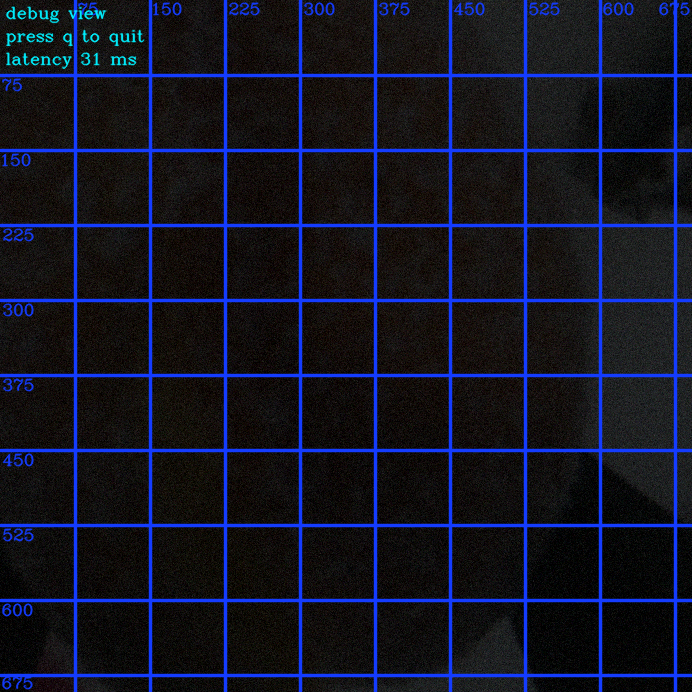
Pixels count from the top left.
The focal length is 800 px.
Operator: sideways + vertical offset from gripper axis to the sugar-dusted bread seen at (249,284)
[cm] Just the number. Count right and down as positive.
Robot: -0.3, -4.3
